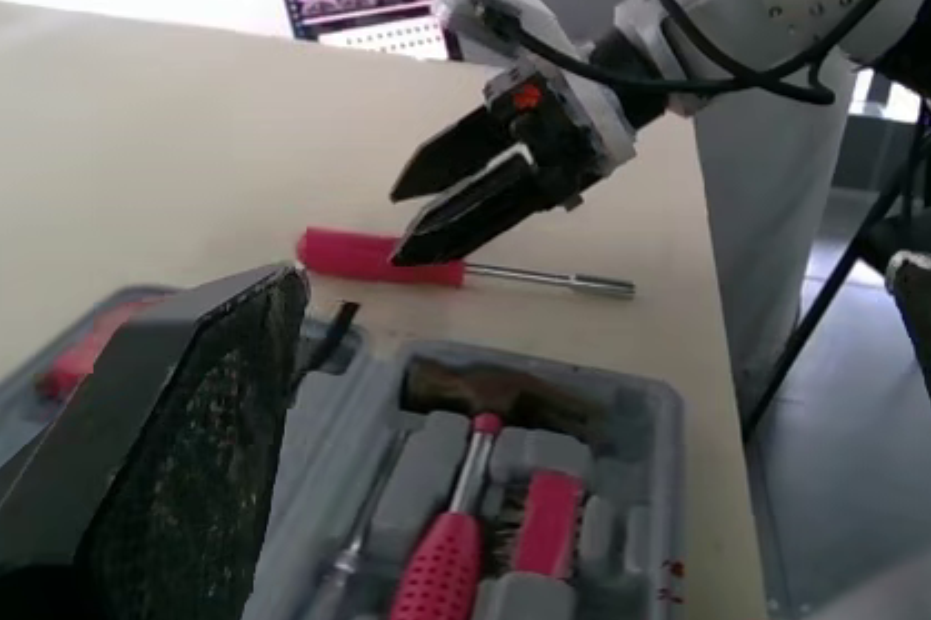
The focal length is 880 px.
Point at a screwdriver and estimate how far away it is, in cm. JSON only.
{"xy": [334, 252], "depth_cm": 42.4}
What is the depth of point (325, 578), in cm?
25.0
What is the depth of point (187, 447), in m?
0.069
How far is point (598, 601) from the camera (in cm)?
25.7
